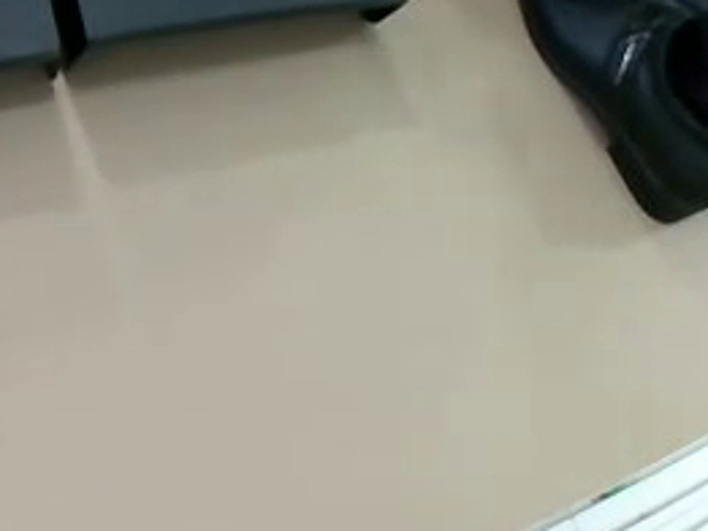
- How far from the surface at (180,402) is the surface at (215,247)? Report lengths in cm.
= 9.7
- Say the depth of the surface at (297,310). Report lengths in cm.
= 58.2
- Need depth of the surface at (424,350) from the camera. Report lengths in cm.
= 60.1
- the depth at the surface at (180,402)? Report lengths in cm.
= 53.6
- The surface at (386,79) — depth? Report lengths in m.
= 0.667
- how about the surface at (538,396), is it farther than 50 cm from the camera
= Yep
